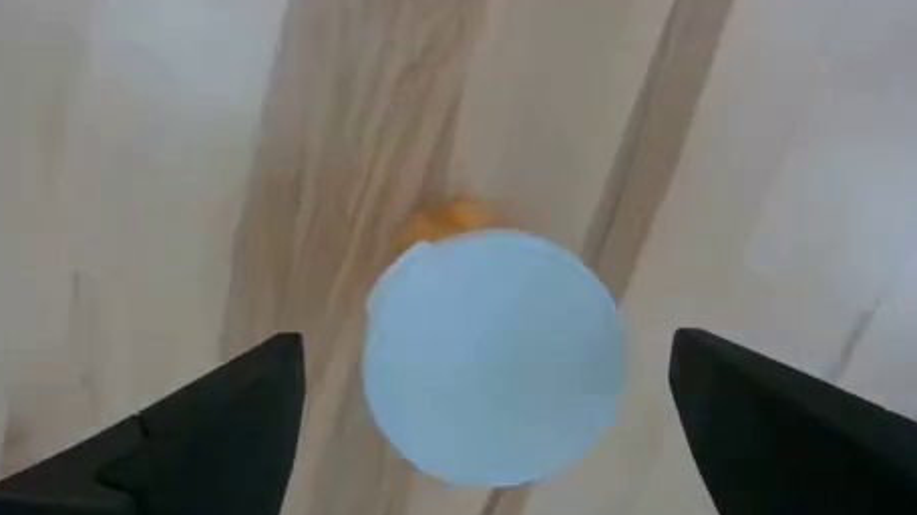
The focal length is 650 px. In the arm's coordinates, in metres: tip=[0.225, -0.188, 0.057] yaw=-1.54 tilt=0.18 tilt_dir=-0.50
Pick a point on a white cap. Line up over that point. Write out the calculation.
White cap: at (495, 359)
Going straight down, the gripper lands at: (484, 351)
Offset right in the image: about 0.002 m
Offset up in the image: about -0.001 m
Image right, in the arm's axes = (cos(yaw), sin(yaw)) = (cos(-1.54), sin(-1.54)) = (0.031, -1.000)
Image up, in the arm's axes = (-sin(yaw), cos(yaw)) = (1.000, 0.031)
Move = offset right * image right + offset up * image up = 0.002 * (0.031, -1.000) + (-0.001) * (1.000, 0.031) = (-0.001, -0.002) m
Goal = tip + move = (0.225, -0.188) + (-0.001, -0.002) = (0.224, -0.190) m
Length of the move = sqrt((-0.001)^2 + (-0.002)^2) = 0.002 m
Lined up before the move (within 0.02 m)? 0.002 < 0.02, so yes
